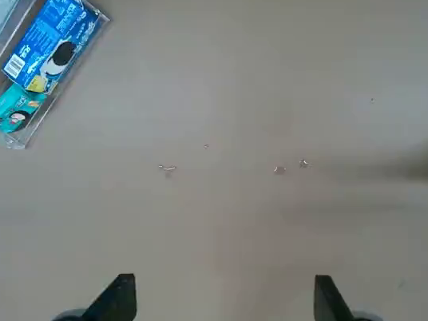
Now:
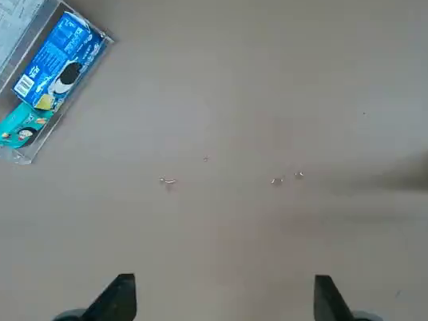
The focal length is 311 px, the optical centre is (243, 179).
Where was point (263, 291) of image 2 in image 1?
[263, 281]
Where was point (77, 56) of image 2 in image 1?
[71, 35]
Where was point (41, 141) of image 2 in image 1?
[35, 126]
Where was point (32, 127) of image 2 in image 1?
[24, 110]
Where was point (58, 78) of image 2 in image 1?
[51, 58]
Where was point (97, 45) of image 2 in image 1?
[91, 23]
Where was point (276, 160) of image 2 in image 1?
[279, 148]
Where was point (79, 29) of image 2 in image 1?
[72, 6]
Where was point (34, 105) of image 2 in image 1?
[26, 86]
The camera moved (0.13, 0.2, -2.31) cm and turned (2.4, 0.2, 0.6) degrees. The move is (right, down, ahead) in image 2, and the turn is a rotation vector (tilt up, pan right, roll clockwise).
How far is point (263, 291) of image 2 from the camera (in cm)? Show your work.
Match in image 1: (263, 281)
Lens distortion: small
Without the rotation = (263, 281) rotated by (-2.4, -0.2, -0.6) degrees = (263, 295)
Disparity in y = 295 − 291 = 4 px, too small to triangulate
Depth ≈ 67.9 cm
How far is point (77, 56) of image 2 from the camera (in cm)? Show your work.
Match in image 1: (71, 35)
Lens distortion: small
Without the rotation = (71, 35) rotated by (-2.4, -0.2, -0.6) degrees = (71, 52)
Disparity in x = 71 − 77 = -6 px, too small to triangulate
Depth ≈ 56.9 cm
